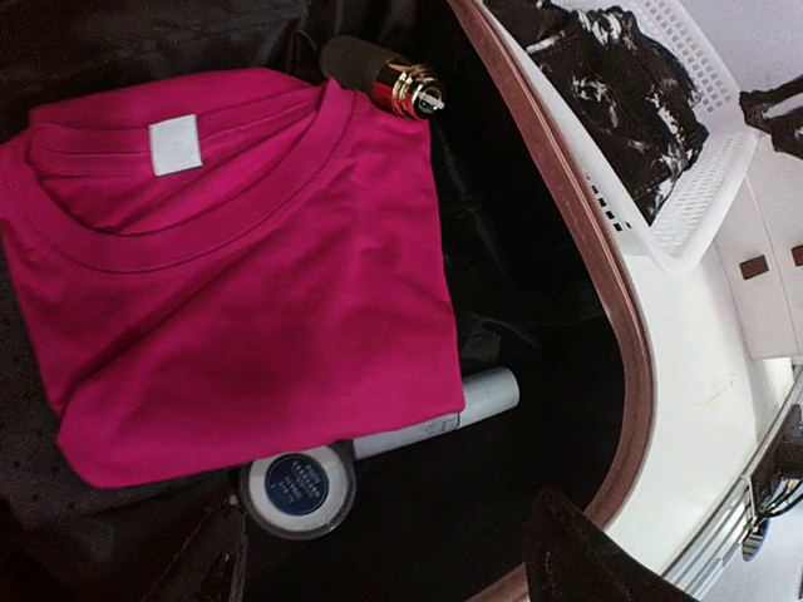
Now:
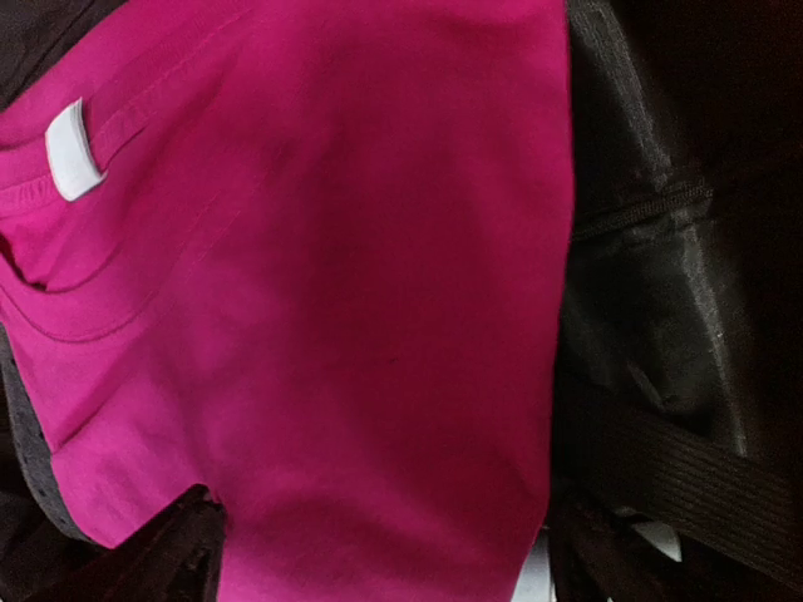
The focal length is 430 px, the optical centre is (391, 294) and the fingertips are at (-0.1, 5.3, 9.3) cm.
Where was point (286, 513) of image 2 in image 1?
[349, 317]
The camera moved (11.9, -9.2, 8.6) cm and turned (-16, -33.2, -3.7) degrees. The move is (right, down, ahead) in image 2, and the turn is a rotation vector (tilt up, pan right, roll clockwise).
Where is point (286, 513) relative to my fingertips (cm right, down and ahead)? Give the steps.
Same point in image 1: (349, 317)
Lens distortion: large, but it mostly cancels out here
Without the rotation = (349, 317) rotated by (16, 33.2, 3.7) degrees = (623, 193)
Shift in x = 623 - 286 = 337 px
Pixels from centre = 623 - 391 = 232 px
Depth = (focal length * move right - pixels from centre * move ahead) / shift = (430 * 11.9 - 232 * 8.6) / 337 = (5117 - 1995.2) / 337 = 3121.8 / 337 = 9.3 cm
Right of the camera: about -2.5 cm
Down from the camera: about 5.3 cm
From the fingertips = (right, down, depth) - fingertips = (-2.5, 5.3, 9.3) - (-0.1, 5.3, 9.3) = (-2.4, 0.0, 0.0) cm
Between the fingers? maybe
